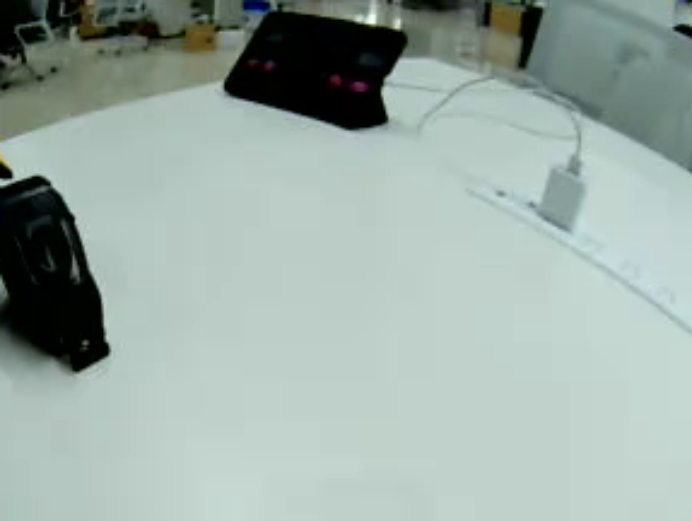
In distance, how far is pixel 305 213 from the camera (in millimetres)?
385

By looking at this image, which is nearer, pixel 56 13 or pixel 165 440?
pixel 165 440

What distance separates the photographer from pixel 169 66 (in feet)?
10.61

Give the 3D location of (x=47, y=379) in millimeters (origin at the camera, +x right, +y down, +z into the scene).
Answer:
(-155, 61, 228)

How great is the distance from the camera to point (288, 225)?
368 millimetres

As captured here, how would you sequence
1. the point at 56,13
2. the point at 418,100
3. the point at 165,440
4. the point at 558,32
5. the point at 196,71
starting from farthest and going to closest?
the point at 56,13
the point at 196,71
the point at 558,32
the point at 418,100
the point at 165,440

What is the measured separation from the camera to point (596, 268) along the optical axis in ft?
1.24

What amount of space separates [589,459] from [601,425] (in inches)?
1.07

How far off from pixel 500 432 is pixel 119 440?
18.4cm

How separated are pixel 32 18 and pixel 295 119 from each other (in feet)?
15.47

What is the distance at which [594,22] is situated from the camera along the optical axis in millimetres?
965

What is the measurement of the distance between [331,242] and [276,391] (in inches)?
5.44

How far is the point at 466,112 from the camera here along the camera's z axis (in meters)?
0.67

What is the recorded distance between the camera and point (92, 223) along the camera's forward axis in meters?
0.36

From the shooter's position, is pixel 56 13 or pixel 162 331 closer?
pixel 162 331

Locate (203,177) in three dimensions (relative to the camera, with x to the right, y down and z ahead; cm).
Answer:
(-12.0, -7.4, 42.8)

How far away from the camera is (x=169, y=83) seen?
290.0cm
